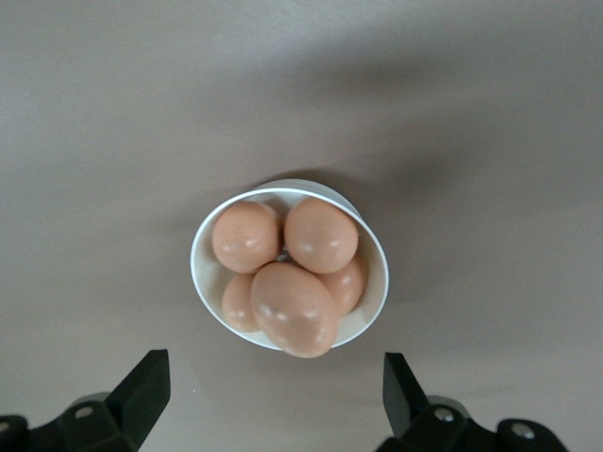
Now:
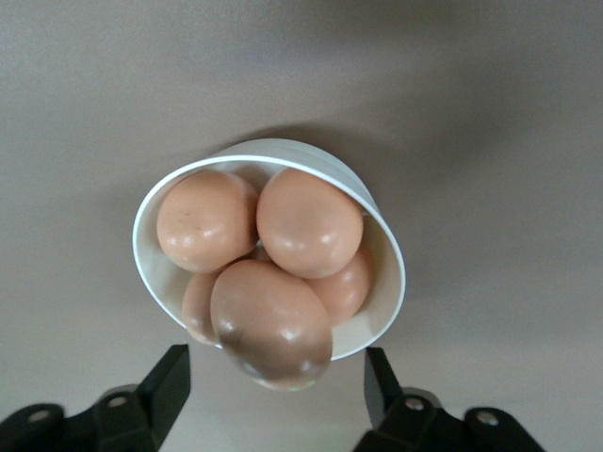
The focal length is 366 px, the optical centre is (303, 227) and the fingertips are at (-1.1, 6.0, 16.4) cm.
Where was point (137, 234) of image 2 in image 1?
[196, 245]
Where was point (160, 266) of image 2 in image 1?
[208, 273]
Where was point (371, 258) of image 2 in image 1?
[364, 266]
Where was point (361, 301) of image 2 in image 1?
[357, 299]
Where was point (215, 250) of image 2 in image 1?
[254, 255]
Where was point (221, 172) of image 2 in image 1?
[256, 202]
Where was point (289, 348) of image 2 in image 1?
[308, 323]
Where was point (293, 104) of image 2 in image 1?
[305, 155]
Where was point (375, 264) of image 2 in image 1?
[367, 270]
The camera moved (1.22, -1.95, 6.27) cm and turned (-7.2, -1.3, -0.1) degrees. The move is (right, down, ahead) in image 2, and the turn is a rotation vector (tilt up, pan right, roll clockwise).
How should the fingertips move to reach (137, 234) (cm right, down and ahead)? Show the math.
In image 1: (196, 245)
Lens distortion: small
Without the rotation = (196, 245) rotated by (7.2, 1.3, 0.1) degrees = (205, 199)
Disparity in x = 205 - 137 = 68 px
Pixels from centre = 205 - 303 = -98 px
Depth = (focal length * move right - pixels from centre * move ahead) / disparity = (366 * 1.22 - (-98) * 6.27) / 68 = (446.52 - (-614.46)) / 68 = 1060.98 / 68 = 15.6 cm
Right of the camera = (x - centre x) * depth / focal length = (137 - 303) * 15.6 / 366 = -7.1 cm
Down from the camera = (y - centre y) * depth / focal length = (234 - 227) * 15.6 / 366 = 0.3 cm
From the fingertips = (right, down, depth) - fingertips = (-7.1, 0.3, 15.6) - (-1.1, 6.0, 16.4) = (-6.0, -5.7, -0.8) cm
Between the fingers? no
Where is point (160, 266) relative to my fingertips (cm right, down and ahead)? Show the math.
In image 1: (208, 273)
Lens distortion: small
Without the rotation = (208, 273) rotated by (7.2, 1.3, 0.1) degrees = (217, 226)
Disparity in x = 217 - 160 = 57 px
Pixels from centre = 217 - 303 = -86 px
Depth = (focal length * move right - pixels from centre * move ahead) / disparity = (366 * 1.22 - (-86) * 6.27) / 57 = (446.52 - (-539.22)) / 57 = 985.74 / 57 = 17.3 cm
Right of the camera = (x - centre x) * depth / focal length = (160 - 303) * 17.3 / 366 = -6.8 cm
Down from the camera = (y - centre y) * depth / focal length = (266 - 227) * 17.3 / 366 = 1.8 cm
From the fingertips = (right, down, depth) - fingertips = (-6.8, 1.8, 17.3) - (-1.1, 6.0, 16.4) = (-5.7, -4.2, 0.9) cm
Between the fingers? no
